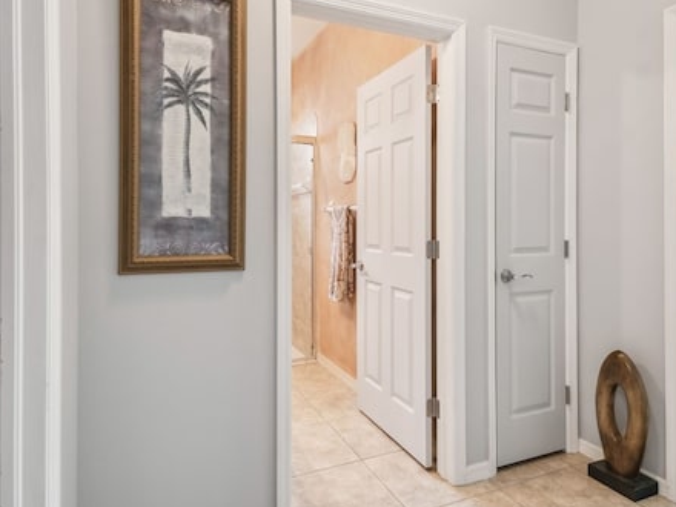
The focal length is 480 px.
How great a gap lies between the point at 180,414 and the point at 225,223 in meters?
0.68

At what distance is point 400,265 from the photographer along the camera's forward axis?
255 centimetres

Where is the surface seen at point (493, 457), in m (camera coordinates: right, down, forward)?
(0.73, 0.95, 2.31)

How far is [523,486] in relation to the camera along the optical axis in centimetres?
222

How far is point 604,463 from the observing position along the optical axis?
2.28 meters

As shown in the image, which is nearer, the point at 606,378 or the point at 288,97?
the point at 288,97

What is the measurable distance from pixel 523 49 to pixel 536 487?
202 cm

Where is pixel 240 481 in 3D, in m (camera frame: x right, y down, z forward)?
(-0.36, 0.83, 1.81)

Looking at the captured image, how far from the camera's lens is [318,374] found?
12.6ft

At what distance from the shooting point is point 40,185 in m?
1.01

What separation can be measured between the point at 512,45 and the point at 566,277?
1.18 meters

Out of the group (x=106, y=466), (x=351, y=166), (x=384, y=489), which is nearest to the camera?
(x=106, y=466)

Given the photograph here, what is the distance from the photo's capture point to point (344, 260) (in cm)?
348

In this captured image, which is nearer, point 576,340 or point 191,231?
point 191,231

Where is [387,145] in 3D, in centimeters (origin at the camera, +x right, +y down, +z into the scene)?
(28, -61, 265)

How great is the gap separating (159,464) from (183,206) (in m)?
0.88

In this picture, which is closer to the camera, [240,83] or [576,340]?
[240,83]

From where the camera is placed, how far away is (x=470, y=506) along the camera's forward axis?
6.79ft

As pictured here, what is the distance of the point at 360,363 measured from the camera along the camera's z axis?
122 inches

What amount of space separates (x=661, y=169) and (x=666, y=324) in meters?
0.67

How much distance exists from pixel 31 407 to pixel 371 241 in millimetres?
2072

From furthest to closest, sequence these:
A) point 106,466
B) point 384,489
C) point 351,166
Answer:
1. point 351,166
2. point 384,489
3. point 106,466

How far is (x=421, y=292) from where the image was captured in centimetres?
235
